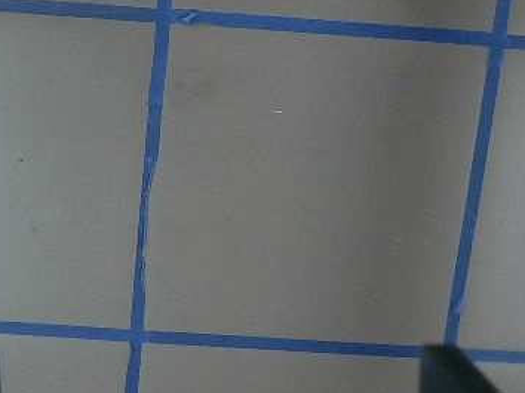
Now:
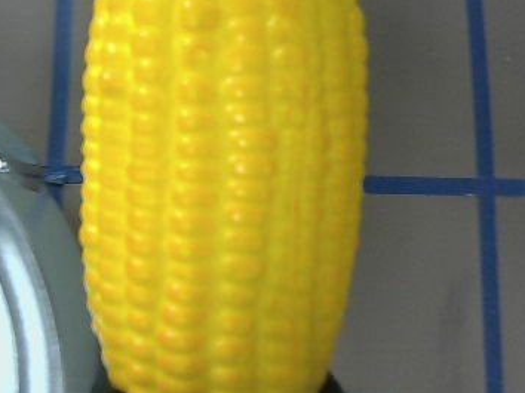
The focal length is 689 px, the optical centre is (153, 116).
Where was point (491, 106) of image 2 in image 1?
out of view
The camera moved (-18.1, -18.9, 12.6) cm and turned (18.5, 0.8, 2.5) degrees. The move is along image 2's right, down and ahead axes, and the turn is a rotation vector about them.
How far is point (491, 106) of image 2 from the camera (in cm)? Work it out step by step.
Match in image 1: out of view, so can't triangulate
Depth by eye ≈ 39.4 cm
